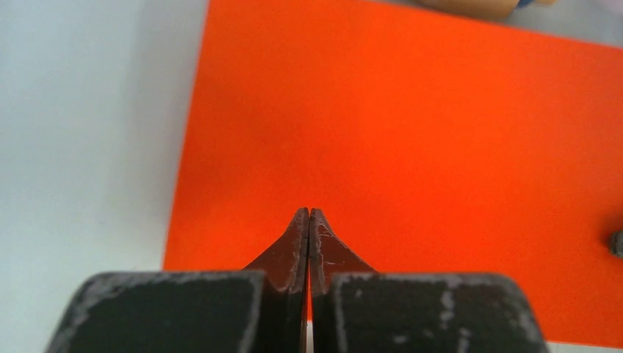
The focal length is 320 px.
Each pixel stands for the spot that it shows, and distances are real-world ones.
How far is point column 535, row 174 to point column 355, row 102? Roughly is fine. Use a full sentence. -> Point column 535, row 174 and point column 355, row 102 sit about 13 cm from each other.
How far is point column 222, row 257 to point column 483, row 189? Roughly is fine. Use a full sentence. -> Point column 222, row 257 and point column 483, row 189 sit about 18 cm from each other.
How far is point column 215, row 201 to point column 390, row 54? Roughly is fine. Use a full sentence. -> Point column 215, row 201 and point column 390, row 54 sit about 15 cm from each other.
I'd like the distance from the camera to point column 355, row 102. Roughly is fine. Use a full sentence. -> Seen from the camera, point column 355, row 102 lies at a depth of 21 cm.
